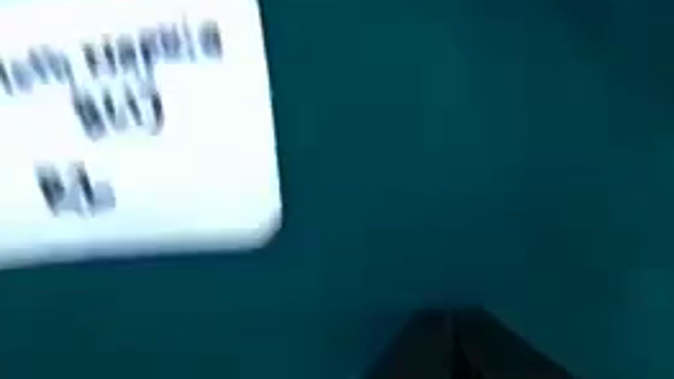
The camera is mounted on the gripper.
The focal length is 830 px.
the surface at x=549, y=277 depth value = 0.12 metres
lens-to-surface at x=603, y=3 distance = 0.11 metres
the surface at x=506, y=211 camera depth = 0.12 metres
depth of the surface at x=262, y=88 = 0.12 metres
